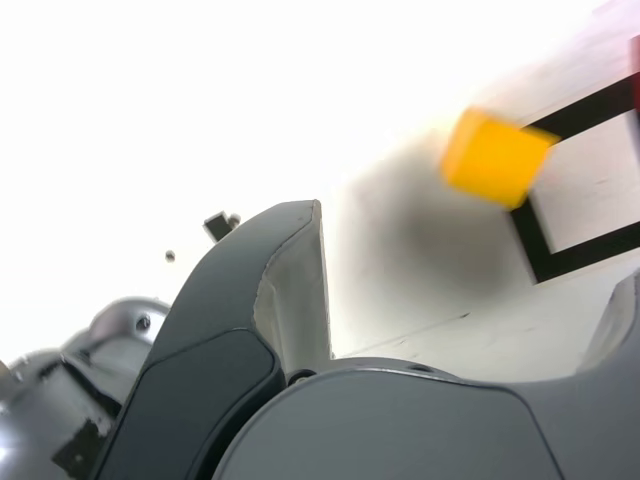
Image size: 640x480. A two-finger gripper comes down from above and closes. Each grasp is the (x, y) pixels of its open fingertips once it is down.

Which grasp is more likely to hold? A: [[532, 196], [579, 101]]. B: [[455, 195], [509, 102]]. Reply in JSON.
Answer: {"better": "B", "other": "slips"}

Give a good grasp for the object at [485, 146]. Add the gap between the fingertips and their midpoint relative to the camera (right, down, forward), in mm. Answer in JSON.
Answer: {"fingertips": [[463, 194], [509, 107]], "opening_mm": 54, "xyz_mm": [98, -51, 226]}

